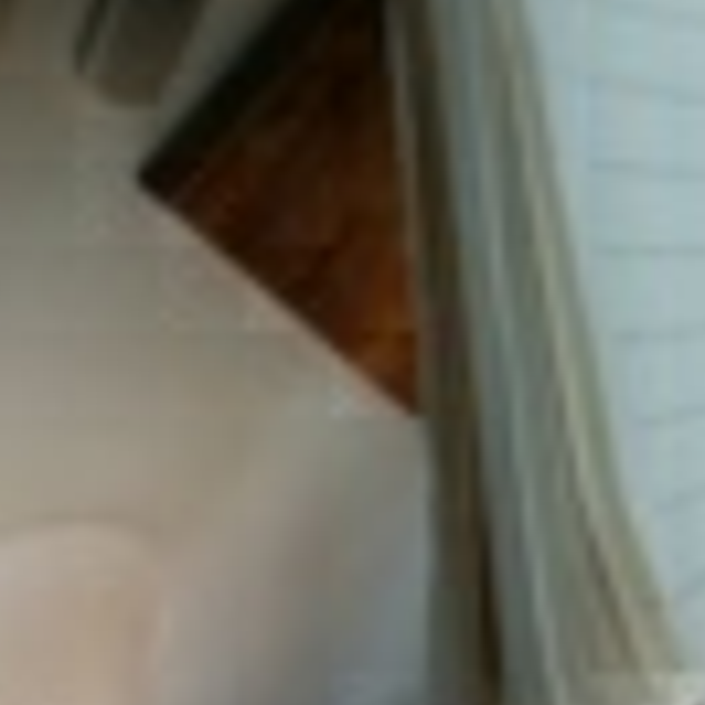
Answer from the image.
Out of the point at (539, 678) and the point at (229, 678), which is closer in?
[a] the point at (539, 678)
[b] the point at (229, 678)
a
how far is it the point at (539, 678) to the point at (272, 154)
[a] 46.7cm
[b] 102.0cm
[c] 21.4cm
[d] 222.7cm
c
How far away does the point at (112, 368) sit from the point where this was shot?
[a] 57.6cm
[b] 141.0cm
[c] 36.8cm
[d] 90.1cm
c
